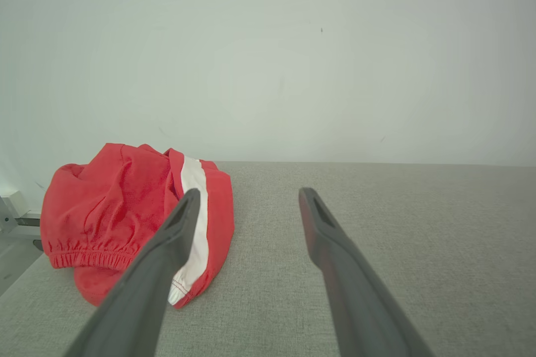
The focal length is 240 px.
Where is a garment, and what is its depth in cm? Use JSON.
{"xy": [112, 196], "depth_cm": 25.3}
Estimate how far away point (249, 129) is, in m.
0.621
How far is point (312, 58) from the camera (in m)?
0.537
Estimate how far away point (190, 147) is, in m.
0.655
